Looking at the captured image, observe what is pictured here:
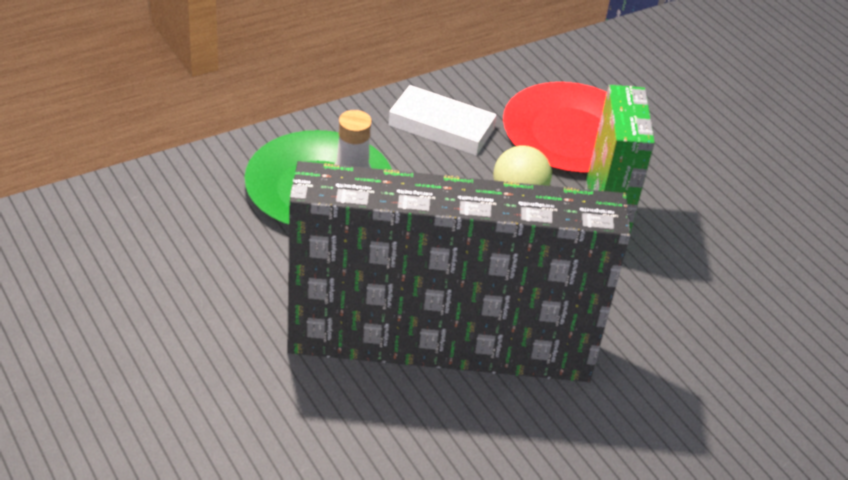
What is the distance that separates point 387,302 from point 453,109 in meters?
0.404

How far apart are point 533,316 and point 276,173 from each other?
397mm

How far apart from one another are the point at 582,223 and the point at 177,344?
42.9 centimetres

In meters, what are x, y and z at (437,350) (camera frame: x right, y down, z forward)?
(0.013, 0.110, 1.281)

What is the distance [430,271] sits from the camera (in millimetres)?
1205

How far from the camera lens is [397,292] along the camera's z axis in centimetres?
122.7

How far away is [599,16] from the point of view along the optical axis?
344.2 centimetres

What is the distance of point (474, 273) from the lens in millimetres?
1203

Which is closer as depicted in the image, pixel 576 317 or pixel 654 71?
pixel 576 317

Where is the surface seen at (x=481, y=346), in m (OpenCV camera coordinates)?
(0.057, 0.105, 1.274)

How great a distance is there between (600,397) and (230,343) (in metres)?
0.377

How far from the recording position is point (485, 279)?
1.208m

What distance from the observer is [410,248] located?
46.67 inches

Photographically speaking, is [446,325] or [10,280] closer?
[446,325]

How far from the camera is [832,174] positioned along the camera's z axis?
1.576m

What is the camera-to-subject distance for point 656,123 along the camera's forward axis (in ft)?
5.316

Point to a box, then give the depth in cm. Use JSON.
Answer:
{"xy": [442, 120], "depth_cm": 155.2}

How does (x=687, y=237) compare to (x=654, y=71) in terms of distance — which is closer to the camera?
(x=687, y=237)
